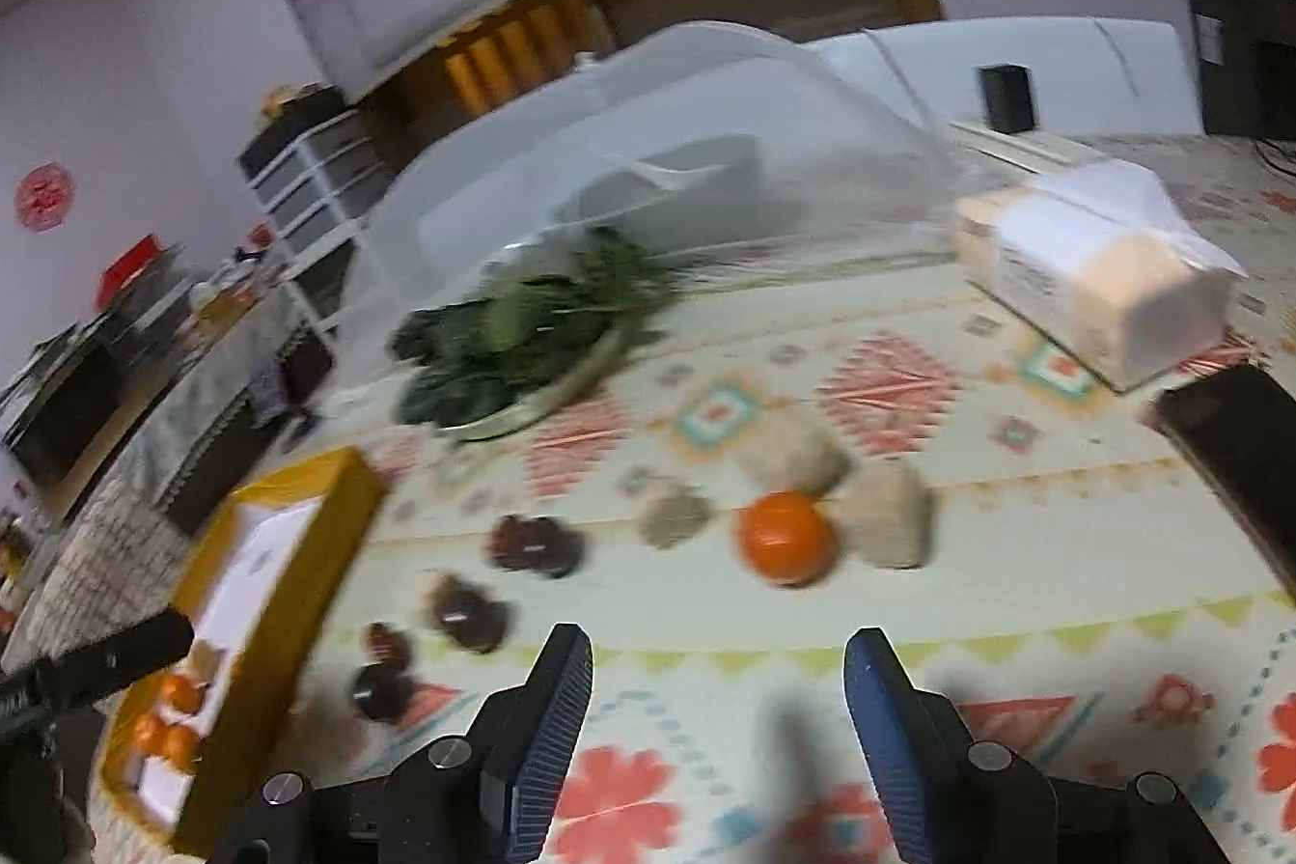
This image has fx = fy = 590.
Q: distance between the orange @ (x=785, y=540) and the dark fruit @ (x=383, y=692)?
Close to 7.7 inches.

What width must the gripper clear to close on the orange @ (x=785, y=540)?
Just about 1.3 inches.

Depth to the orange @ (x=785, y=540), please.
I'd say 8.3 inches.

